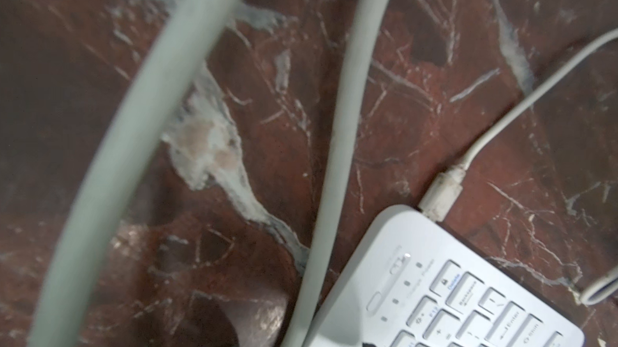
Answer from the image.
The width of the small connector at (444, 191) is 1.1 cm.
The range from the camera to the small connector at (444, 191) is 9.5 cm.
